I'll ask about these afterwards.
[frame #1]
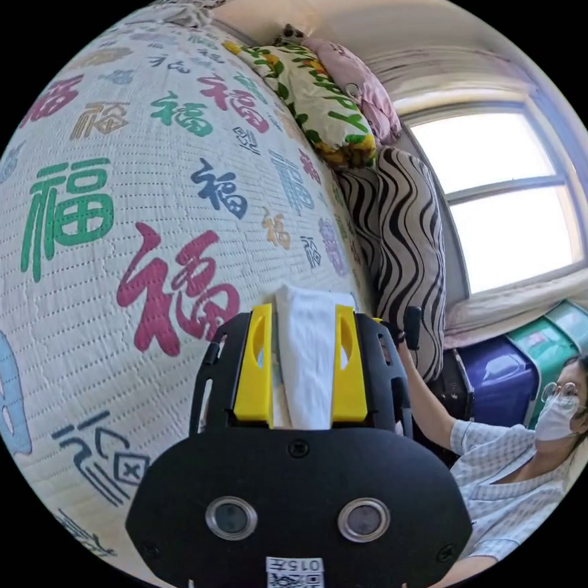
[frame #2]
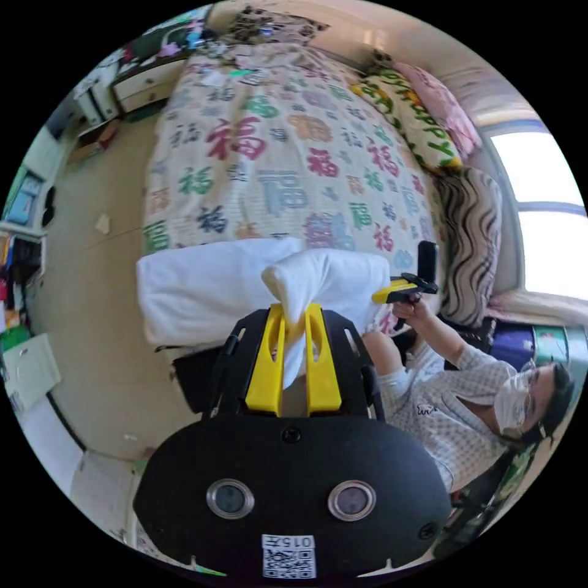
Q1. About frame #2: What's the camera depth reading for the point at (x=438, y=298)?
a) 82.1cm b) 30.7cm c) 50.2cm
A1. a) 82.1cm

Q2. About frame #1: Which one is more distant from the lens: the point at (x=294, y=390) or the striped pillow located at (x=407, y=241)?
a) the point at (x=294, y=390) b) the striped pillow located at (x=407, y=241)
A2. b) the striped pillow located at (x=407, y=241)

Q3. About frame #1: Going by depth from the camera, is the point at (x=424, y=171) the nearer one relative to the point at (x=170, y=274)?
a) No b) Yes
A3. a) No

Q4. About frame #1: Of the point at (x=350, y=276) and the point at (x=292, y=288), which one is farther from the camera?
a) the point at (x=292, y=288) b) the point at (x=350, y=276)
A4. b) the point at (x=350, y=276)

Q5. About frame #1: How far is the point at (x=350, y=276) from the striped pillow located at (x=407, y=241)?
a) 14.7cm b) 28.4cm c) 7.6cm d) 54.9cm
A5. b) 28.4cm

